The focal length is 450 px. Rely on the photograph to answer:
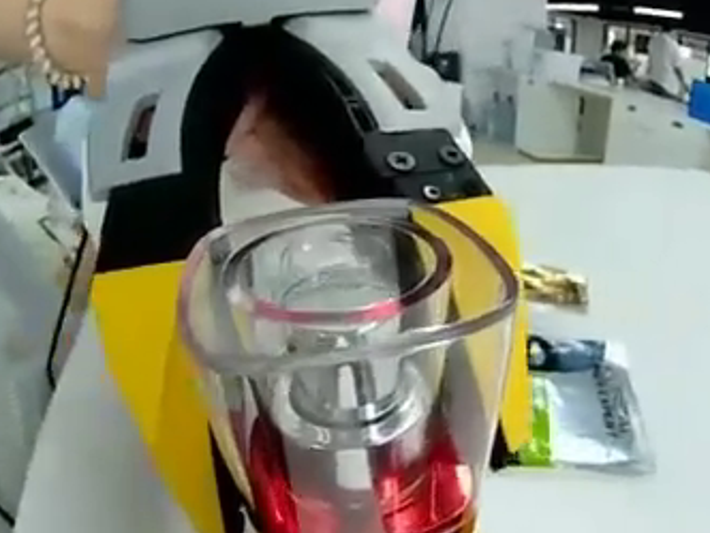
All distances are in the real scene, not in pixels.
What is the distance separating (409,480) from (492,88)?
461.6cm

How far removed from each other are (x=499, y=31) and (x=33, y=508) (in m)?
4.757

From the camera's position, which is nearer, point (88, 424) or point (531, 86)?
point (88, 424)

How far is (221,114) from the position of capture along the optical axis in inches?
4.88

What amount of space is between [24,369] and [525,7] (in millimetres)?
4862

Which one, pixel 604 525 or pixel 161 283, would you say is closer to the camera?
pixel 161 283

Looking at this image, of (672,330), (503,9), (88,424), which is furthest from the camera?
(503,9)

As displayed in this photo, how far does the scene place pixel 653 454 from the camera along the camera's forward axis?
0.661 feet

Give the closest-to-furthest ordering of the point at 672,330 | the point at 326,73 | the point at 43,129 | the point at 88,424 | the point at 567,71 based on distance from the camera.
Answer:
1. the point at 326,73
2. the point at 88,424
3. the point at 672,330
4. the point at 43,129
5. the point at 567,71

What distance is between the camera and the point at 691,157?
1947mm

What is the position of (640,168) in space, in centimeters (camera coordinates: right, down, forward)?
(56.6, -22.3, 77.5)

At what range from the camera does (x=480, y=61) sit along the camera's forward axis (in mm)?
4048

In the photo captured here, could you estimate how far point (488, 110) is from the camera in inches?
161.79

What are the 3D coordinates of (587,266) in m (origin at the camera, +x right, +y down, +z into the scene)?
(0.226, -0.007, 0.406)

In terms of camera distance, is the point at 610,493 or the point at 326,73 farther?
the point at 610,493

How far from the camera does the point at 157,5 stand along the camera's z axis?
109 millimetres

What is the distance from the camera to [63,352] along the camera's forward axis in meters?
0.338

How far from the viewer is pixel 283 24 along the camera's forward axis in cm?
12.6

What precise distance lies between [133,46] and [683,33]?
613.3 centimetres

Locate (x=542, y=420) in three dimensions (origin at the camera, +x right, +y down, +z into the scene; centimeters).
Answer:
(10.7, 8.5, 23.2)

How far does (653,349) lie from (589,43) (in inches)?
227.22

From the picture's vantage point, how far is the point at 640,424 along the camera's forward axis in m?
0.222

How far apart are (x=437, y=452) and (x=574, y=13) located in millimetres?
6127
